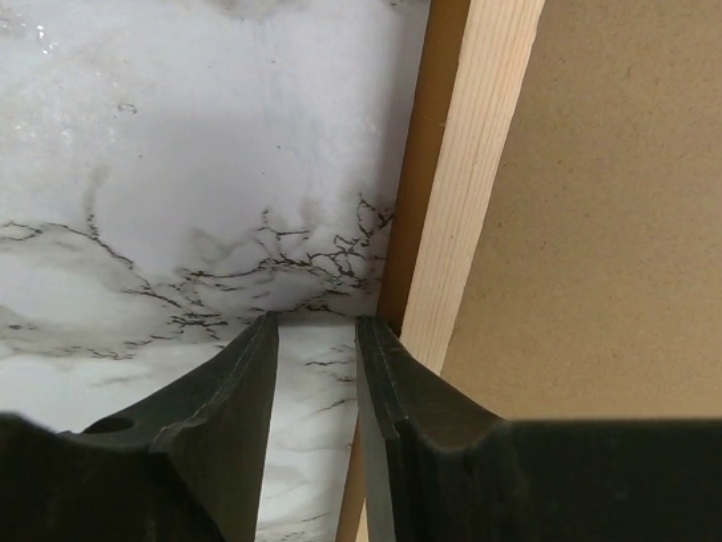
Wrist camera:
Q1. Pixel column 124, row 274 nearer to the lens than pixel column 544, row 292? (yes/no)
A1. yes

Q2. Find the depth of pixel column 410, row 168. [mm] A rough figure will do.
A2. 129 millimetres

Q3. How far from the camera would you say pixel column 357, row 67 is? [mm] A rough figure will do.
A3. 115 millimetres

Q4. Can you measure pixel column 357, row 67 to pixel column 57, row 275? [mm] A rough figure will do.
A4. 89 millimetres

